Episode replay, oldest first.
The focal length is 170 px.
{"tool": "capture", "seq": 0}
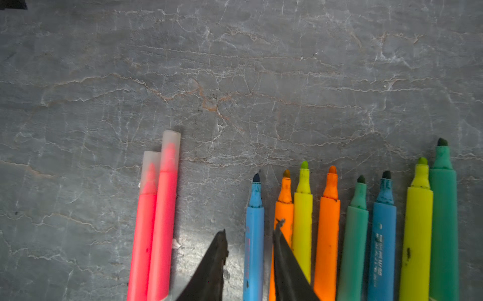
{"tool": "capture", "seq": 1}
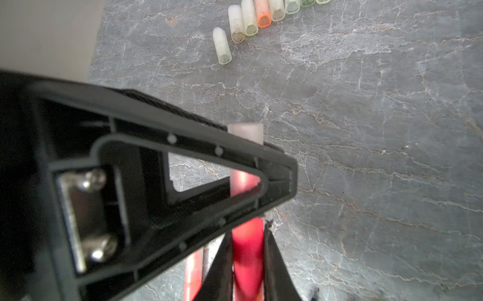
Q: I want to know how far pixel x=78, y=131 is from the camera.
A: 48 millimeters
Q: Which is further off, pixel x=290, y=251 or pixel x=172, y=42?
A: pixel x=172, y=42
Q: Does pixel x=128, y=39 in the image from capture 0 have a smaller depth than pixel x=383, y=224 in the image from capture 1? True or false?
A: false
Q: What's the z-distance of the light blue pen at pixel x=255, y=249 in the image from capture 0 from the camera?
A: 135 millimeters
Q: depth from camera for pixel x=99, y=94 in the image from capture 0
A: 179 millimeters
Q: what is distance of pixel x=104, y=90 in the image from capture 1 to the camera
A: 51 millimeters
